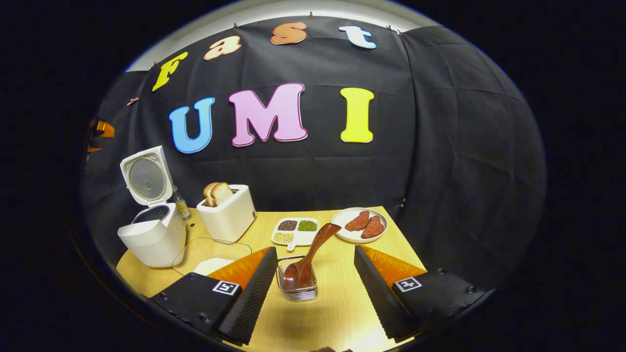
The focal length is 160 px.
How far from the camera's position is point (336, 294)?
25.8 cm

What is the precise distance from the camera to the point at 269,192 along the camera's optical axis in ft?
2.384

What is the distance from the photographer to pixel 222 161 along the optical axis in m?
0.654

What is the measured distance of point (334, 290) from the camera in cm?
27.0

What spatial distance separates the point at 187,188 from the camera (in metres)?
0.667

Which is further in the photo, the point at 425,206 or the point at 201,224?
the point at 425,206

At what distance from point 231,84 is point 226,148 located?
360 millimetres

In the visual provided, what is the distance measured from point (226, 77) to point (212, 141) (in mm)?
374

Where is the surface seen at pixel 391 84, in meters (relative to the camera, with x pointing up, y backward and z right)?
(0.571, -0.595, 0.410)

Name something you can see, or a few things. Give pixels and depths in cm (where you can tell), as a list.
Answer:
- clear glass bowl (213, 253)
- white toaster (229, 216): 43.7 cm
- white plate (360, 225): 49.1 cm
- small bottle (181, 207): 51.9 cm
- white rice cooker (151, 234)
- wire chopstick holder (297, 283)

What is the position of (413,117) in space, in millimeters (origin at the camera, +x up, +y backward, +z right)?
(387, -661, 543)

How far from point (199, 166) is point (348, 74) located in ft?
2.978

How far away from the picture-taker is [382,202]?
80.7 centimetres

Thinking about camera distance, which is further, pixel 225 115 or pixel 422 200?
pixel 422 200

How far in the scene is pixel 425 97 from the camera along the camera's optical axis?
555mm

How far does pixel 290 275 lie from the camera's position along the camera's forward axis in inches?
9.82

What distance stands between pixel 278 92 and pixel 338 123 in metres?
0.314

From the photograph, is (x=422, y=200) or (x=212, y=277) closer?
(x=212, y=277)
